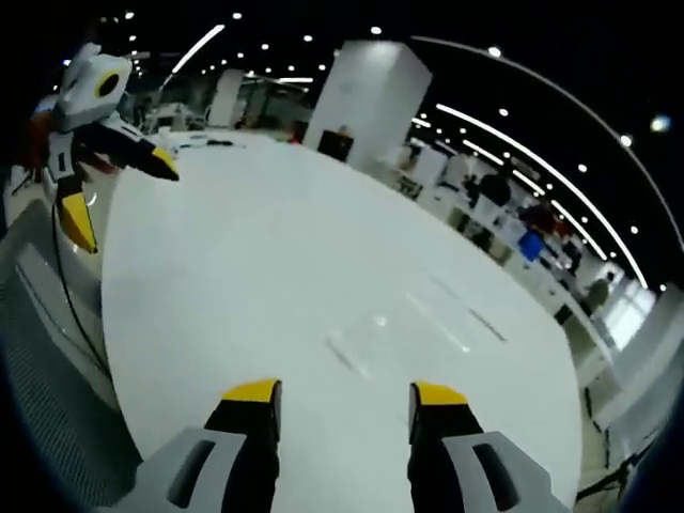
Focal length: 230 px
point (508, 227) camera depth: 1886mm
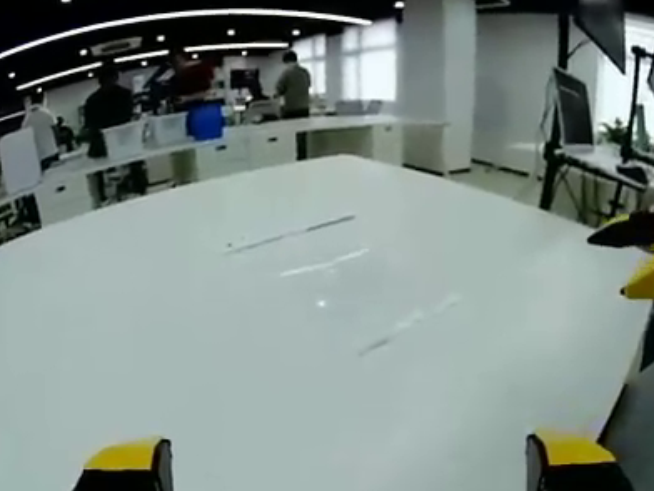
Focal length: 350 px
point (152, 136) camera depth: 2267mm
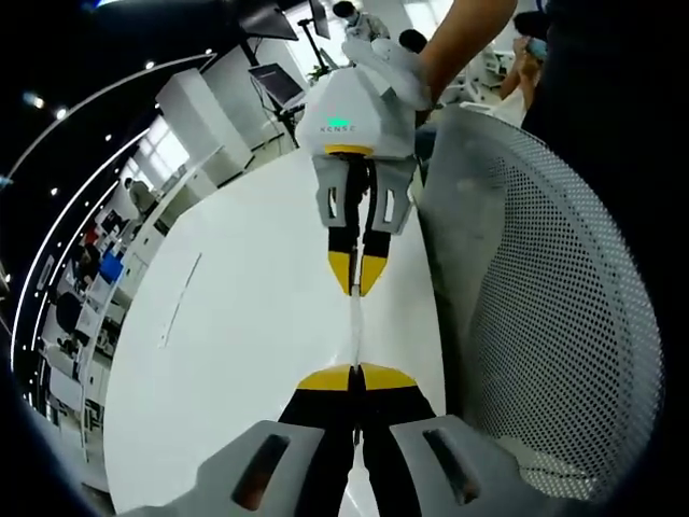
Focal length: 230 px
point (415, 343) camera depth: 223mm
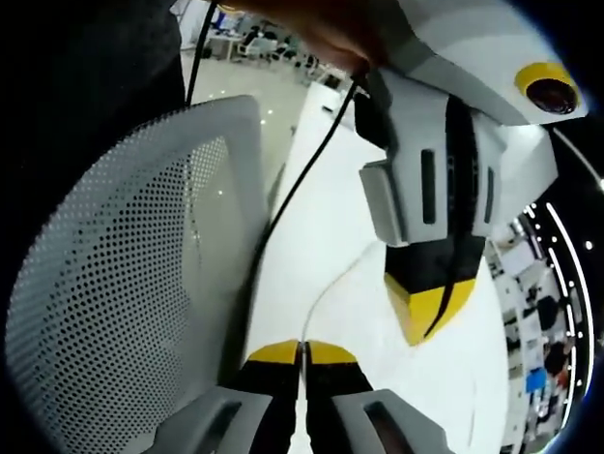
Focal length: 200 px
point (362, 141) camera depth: 696mm
